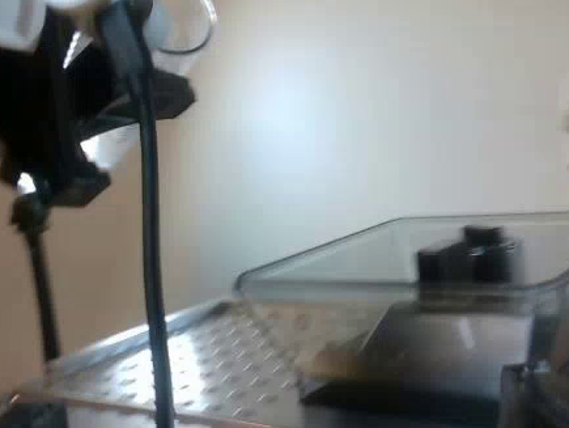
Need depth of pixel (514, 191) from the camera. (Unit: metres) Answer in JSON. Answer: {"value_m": 1.098}
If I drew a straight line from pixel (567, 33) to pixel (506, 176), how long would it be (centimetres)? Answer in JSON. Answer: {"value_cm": 19.5}
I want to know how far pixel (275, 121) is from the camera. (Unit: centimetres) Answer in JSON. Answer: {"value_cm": 130.1}
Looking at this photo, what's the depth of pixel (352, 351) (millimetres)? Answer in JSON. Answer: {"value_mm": 314}
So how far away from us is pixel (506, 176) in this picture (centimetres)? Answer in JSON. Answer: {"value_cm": 110.1}
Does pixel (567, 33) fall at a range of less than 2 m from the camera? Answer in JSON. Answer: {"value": true}
